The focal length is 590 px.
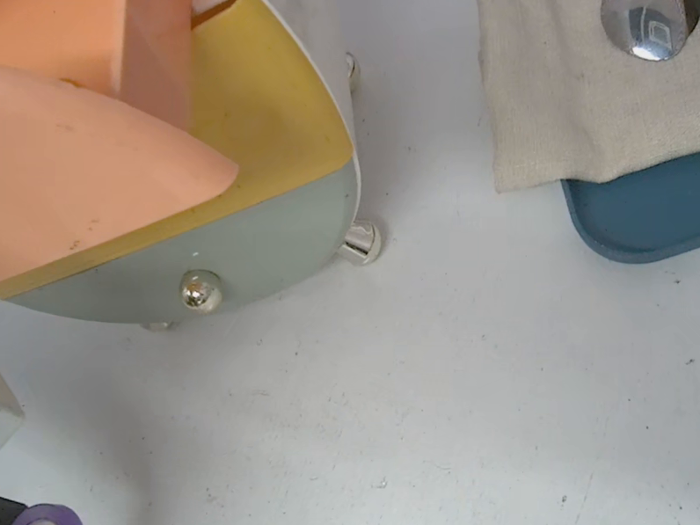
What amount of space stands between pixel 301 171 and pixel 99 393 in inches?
8.84

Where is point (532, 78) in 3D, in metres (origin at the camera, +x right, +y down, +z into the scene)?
(0.100, -0.090, 0.333)

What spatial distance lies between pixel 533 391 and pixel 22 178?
0.754 feet

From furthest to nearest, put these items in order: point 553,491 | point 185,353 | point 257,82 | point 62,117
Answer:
point 185,353 → point 553,491 → point 257,82 → point 62,117

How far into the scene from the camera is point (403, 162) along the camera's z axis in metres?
0.373

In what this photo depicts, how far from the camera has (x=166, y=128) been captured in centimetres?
16.8

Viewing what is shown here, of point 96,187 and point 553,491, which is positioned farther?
point 553,491

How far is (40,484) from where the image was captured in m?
0.381

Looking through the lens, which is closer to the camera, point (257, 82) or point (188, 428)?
point (257, 82)

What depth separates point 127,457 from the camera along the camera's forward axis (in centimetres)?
36.2

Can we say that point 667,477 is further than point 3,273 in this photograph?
Yes

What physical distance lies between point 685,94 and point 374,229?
0.171m

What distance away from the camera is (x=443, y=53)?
1.298 feet

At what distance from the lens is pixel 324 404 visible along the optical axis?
32.6cm

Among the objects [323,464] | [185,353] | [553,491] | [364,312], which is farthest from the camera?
[185,353]

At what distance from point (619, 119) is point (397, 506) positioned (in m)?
0.220

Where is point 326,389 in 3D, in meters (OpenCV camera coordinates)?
(-0.012, 0.069, 0.329)

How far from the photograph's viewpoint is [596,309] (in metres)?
0.290

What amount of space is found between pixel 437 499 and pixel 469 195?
16.0 centimetres

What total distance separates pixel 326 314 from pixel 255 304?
50 millimetres

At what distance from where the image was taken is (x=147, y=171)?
16.7 cm

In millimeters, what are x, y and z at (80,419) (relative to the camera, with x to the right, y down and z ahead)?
(-179, 100, 389)

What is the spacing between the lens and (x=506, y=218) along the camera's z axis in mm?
330
